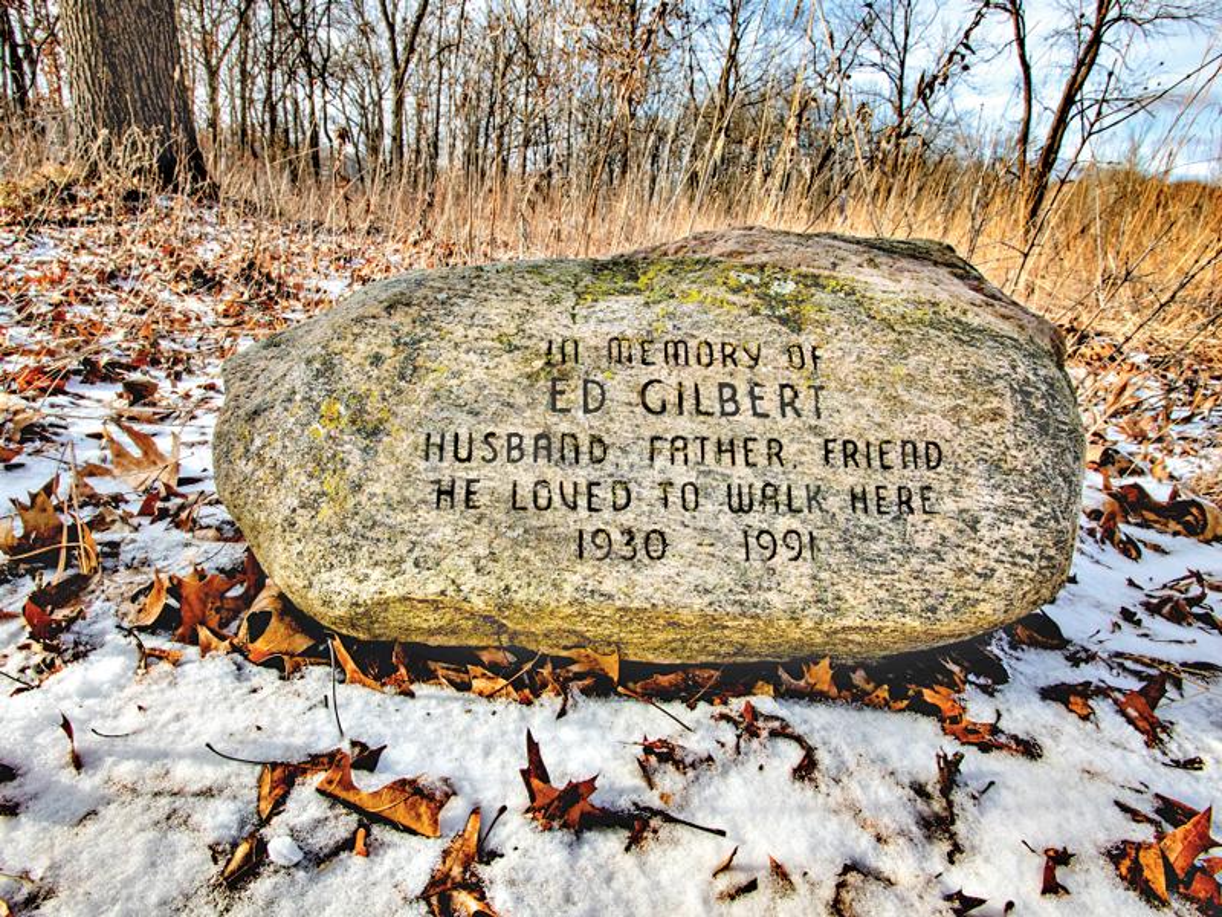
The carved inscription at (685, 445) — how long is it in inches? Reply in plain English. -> The physical length of the carved inscription at (685, 445) comes to roughly 22.4 inches.
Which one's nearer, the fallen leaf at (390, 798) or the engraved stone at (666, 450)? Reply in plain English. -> Looking at the fallen leaf at (390, 798) and the engraved stone at (666, 450), what sits nearer the lens is the fallen leaf.
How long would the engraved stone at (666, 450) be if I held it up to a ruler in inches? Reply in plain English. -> The true length of the engraved stone at (666, 450), not its pixel size, is 36.5 inches.
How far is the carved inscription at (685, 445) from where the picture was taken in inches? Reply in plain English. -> As far as I can tell, the carved inscription at (685, 445) is 33.6 inches from the camera.
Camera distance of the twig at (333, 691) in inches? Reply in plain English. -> The twig at (333, 691) sits 30.3 inches from the camera.
